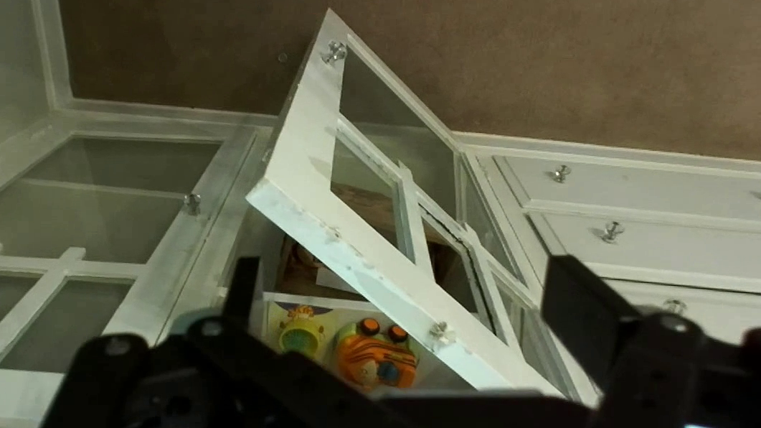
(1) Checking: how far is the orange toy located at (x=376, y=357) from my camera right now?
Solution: Around 73 centimeters.
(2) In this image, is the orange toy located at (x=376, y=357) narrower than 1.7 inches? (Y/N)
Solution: N
